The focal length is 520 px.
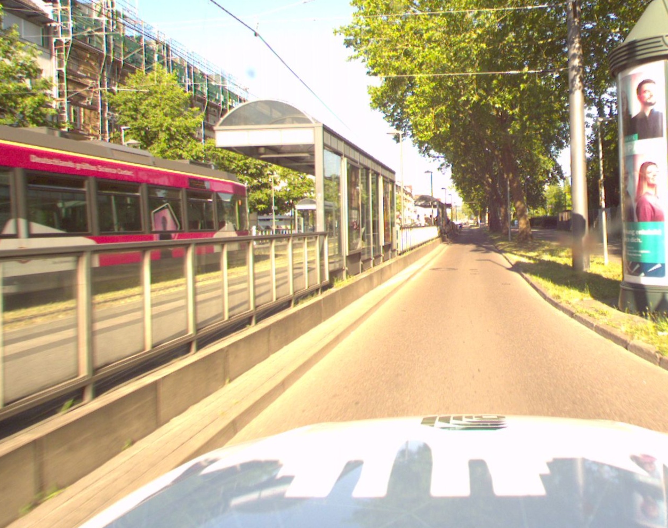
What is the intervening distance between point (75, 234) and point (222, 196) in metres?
6.44

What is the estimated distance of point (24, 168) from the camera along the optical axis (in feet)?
36.0

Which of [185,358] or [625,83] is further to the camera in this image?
[625,83]

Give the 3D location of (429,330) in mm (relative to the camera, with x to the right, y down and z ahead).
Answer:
(1431, 961, 7467)

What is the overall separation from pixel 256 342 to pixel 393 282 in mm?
7513

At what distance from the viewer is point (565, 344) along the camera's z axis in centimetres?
615

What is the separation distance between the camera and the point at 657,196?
705 cm

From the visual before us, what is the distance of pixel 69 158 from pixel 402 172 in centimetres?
1077

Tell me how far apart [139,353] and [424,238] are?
71.7 feet

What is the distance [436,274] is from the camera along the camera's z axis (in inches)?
636

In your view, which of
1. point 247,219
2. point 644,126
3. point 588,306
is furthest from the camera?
point 247,219

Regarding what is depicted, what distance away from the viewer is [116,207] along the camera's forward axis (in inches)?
524

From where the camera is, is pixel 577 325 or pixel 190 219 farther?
pixel 190 219

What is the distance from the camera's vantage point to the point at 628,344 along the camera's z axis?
5828 millimetres

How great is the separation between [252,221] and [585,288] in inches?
551

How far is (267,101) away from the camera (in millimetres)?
9100

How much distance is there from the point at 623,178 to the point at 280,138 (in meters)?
5.80

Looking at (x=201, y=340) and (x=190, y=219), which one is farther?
(x=190, y=219)

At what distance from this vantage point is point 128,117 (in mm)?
39326

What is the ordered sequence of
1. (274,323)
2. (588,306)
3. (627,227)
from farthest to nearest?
(588,306) > (627,227) > (274,323)

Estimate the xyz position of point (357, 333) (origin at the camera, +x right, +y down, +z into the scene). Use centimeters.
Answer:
(41, 97, 765)

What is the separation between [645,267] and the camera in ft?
23.9

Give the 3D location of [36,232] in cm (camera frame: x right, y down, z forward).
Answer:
(-528, -64, 1118)
